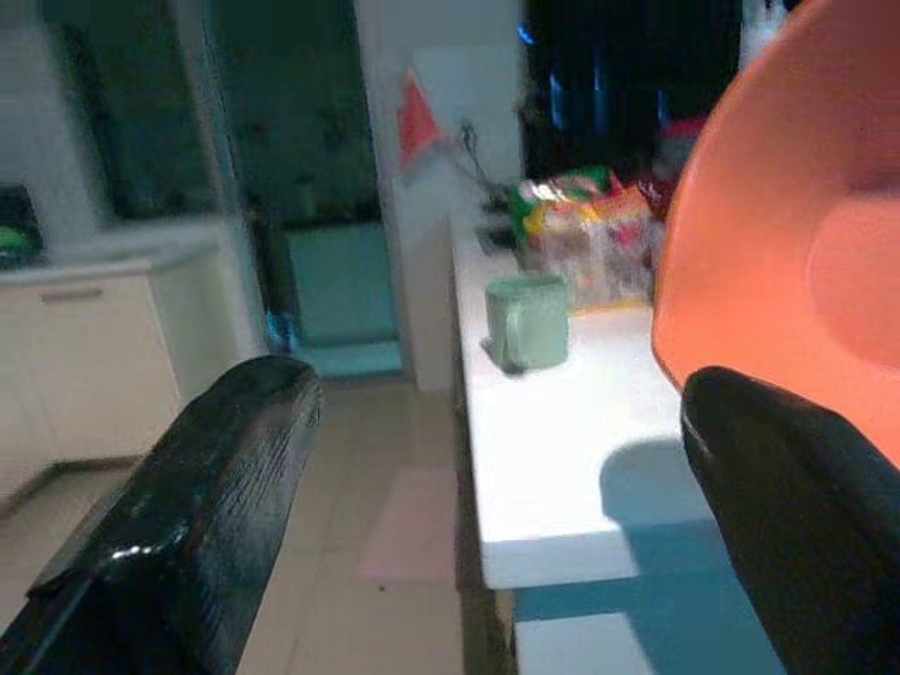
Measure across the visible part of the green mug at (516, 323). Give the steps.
Actual span ≈ 7.4 cm
Endpoints: (488, 323), (568, 323)
Apparent span = 568 - 488 = 80 px
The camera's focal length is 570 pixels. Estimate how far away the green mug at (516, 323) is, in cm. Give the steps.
Distance from the camera = focal length · actual span / apparent span = 570 · 7.4 / 80 = 52.7 cm
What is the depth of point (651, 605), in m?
0.321
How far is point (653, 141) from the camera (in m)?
0.806
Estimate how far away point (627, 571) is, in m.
0.312
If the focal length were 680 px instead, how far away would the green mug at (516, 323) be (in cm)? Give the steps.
Distance from the camera = focal length · actual span / apparent span = 680 · 7.4 / 80 = 62.9 cm
